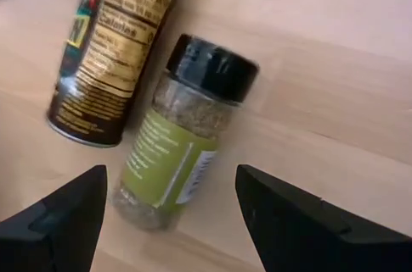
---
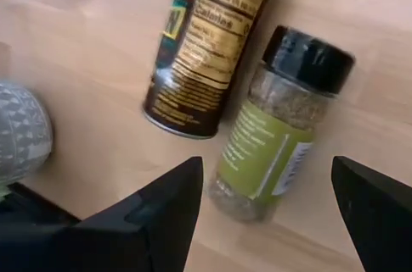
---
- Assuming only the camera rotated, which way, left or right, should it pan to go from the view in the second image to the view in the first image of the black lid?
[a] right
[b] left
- a
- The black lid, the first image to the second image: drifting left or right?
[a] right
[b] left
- a
